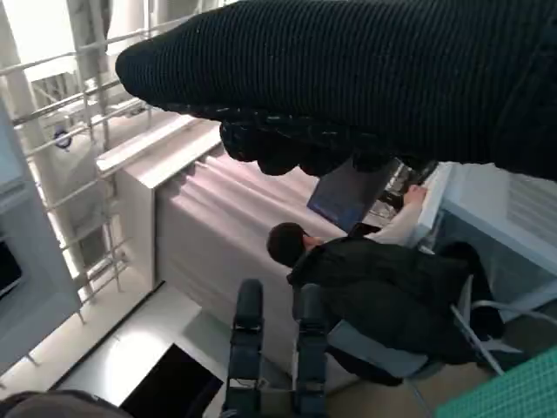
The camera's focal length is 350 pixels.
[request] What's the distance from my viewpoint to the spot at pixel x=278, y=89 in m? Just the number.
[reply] 0.068
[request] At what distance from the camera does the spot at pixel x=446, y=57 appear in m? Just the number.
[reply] 0.056
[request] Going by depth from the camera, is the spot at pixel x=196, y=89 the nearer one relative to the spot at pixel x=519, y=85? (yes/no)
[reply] No.
